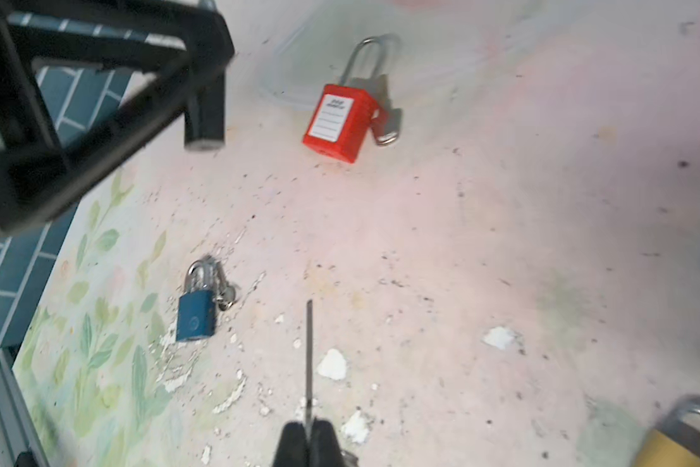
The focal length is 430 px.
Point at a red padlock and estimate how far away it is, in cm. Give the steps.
Pixel: (353, 111)
Edge pixels: (340, 160), (384, 55)
Size in the image = √((384 - 340)² + (160 - 55)²) = 114 px
Real size ≈ 8.4 cm
Distance = focal length · real size / size in the image = 430 · 8.4 / 114 = 31.7 cm
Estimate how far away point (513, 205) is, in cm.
22.4
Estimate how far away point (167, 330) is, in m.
0.384
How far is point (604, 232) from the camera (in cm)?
19.5
